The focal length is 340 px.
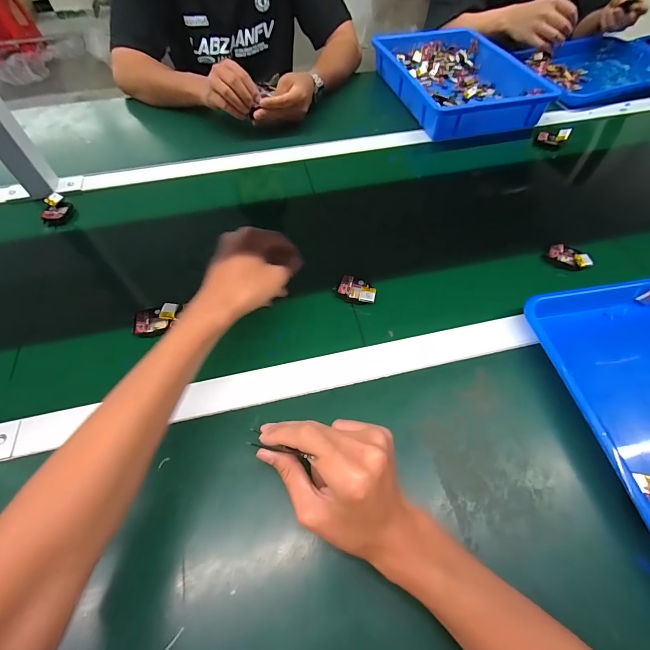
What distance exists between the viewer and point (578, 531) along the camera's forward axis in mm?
304

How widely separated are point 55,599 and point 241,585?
13.6cm

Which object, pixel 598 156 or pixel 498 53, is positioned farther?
pixel 598 156

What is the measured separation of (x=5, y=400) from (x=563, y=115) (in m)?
1.028

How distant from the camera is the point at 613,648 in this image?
10.37 inches

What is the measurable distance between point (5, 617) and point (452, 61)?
3.516ft

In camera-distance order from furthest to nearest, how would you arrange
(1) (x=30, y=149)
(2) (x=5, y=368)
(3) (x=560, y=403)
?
(1) (x=30, y=149) > (2) (x=5, y=368) > (3) (x=560, y=403)

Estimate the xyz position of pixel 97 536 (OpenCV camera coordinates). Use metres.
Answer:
(-0.148, 0.138, 0.224)

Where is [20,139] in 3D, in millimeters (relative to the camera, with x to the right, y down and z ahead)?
(-458, -278, 517)

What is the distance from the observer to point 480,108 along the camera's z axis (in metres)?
0.611

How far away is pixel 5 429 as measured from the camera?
1.166 ft

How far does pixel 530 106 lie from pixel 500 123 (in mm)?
55

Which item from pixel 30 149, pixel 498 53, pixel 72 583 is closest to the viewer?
pixel 72 583

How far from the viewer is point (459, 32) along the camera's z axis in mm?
788

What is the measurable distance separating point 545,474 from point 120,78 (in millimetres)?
977

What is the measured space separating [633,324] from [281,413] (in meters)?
0.440

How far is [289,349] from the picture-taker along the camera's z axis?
1.361 ft

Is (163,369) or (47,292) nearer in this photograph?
(163,369)

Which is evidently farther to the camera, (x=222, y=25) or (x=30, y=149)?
(x=222, y=25)

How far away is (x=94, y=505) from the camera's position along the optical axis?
0.221 m

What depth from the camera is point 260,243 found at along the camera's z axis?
355 mm

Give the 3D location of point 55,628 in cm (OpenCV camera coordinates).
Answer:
(-15.7, 17.7, 20.1)

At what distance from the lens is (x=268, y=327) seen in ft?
1.357
